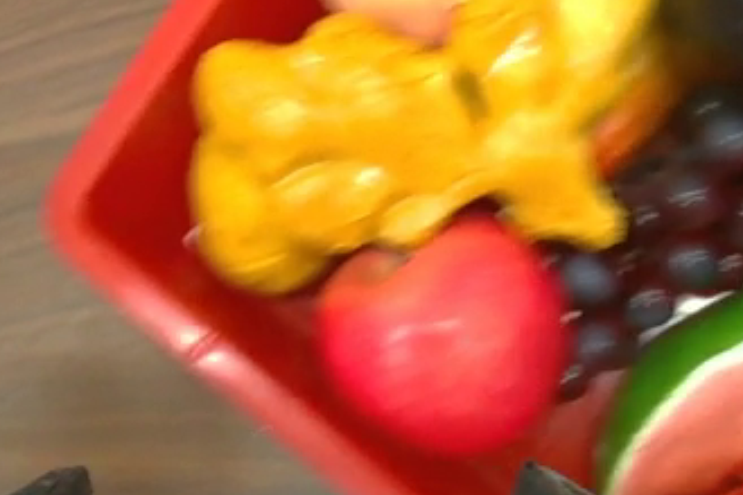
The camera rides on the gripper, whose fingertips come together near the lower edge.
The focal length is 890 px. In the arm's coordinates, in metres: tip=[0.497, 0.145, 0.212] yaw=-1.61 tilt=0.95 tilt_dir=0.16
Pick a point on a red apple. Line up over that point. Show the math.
Red apple: at (441, 337)
Going straight down, the gripper lands at: (416, 452)
Offset right in the image ≈ 0.011 m
Offset up in the image ≈ 0.034 m
Image right, in the arm's axes = (cos(yaw), sin(yaw)) = (cos(-1.61), sin(-1.61)) = (-0.039, -0.999)
Image up, in the arm's axes = (-sin(yaw), cos(yaw)) = (0.999, -0.039)
Move = offset right × image right + offset up × image up = 0.011 × (-0.039, -0.999) + 0.034 × (0.999, -0.039) = (0.034, -0.012) m
Goal = tip + move = (0.497, 0.145) + (0.034, -0.012) = (0.531, 0.133) m
Length of the move = √(0.034² + (-0.012)²) = 0.036 m
Lined up to begin with (within 0.02 m)? 0.036 ≥ 0.02, so no
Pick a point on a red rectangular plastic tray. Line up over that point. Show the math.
Red rectangular plastic tray: at (116, 213)
Going straight down, the gripper lands at: (416, 452)
Offset right in the image ≈ -0.099 m
Offset up in the image ≈ 0.079 m
Image right, in the arm's axes = (cos(yaw), sin(yaw)) = (cos(-1.61), sin(-1.61)) = (-0.039, -0.999)
Image up, in the arm's axes = (-sin(yaw), cos(yaw)) = (0.999, -0.039)
Move = offset right × image right + offset up × image up = -0.099 × (-0.039, -0.999) + 0.079 × (0.999, -0.039) = (0.083, 0.096) m
Goal = tip + move = (0.497, 0.145) + (0.083, 0.096) = (0.580, 0.241) m
Length of the move = √(0.083² + 0.096²) = 0.127 m
Lined up to begin with (within 0.02 m)? 0.127 ≥ 0.02, so no
